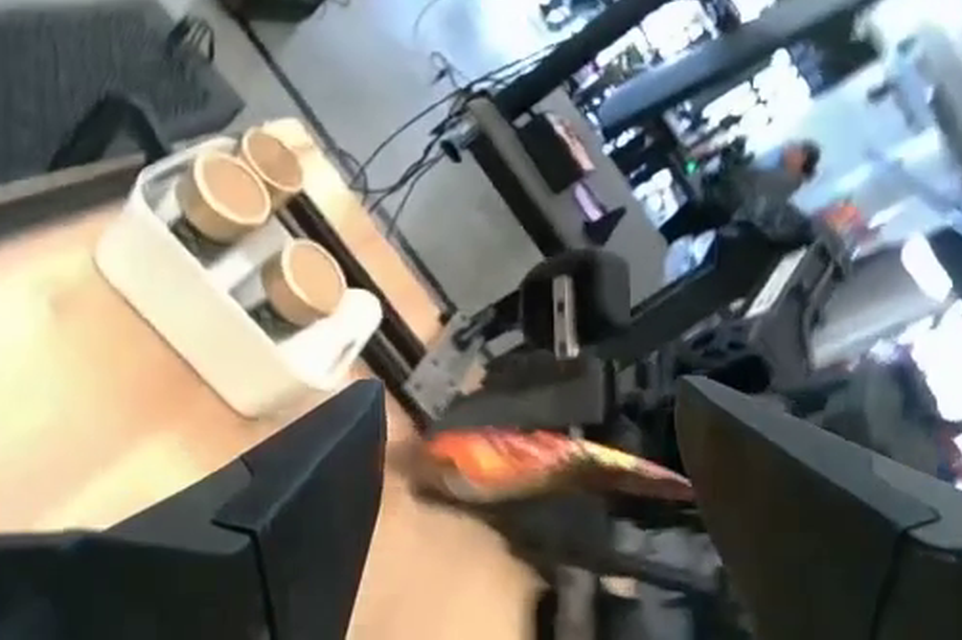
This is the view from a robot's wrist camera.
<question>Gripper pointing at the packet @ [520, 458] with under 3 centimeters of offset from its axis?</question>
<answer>no</answer>
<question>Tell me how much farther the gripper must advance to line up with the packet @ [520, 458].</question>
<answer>approx. 2.9 inches</answer>
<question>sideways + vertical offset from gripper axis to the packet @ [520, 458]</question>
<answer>right 0.3 inches; down 2.4 inches</answer>
